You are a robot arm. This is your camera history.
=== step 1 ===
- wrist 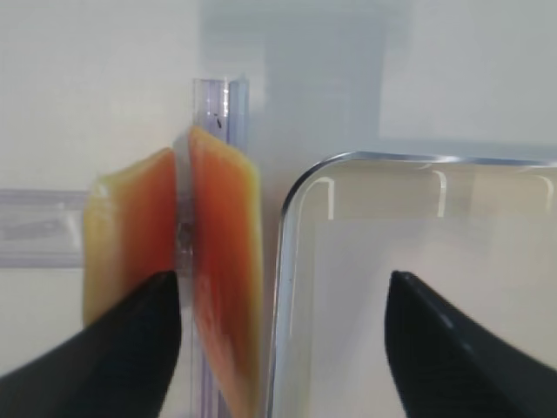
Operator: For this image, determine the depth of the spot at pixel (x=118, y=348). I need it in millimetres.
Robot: 80 millimeters.
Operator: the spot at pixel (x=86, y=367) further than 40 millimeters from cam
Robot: Yes.
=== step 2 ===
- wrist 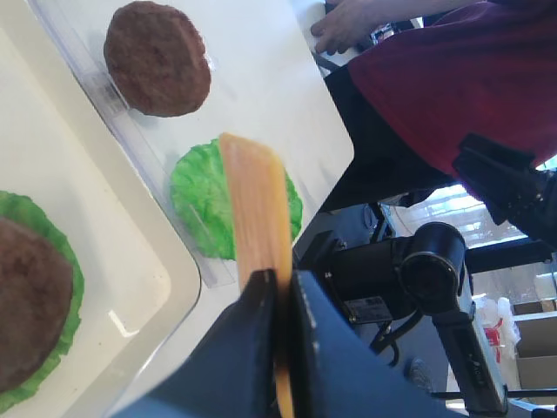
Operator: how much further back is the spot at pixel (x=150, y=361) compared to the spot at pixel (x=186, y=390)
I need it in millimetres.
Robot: 253 millimeters.
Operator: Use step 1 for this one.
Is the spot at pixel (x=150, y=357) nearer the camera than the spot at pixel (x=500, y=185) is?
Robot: Yes.
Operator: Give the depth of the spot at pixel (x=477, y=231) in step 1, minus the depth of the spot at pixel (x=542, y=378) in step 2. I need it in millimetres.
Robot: -3274 millimeters.
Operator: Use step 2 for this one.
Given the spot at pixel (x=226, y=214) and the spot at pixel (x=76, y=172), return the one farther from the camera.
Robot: The spot at pixel (x=226, y=214).
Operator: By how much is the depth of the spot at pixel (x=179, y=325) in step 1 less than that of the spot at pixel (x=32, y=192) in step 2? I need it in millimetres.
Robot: 159 millimeters.
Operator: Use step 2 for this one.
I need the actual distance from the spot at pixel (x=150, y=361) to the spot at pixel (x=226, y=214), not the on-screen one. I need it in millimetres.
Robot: 128 millimeters.
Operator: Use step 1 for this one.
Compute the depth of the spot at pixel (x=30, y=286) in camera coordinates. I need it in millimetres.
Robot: 193 millimeters.
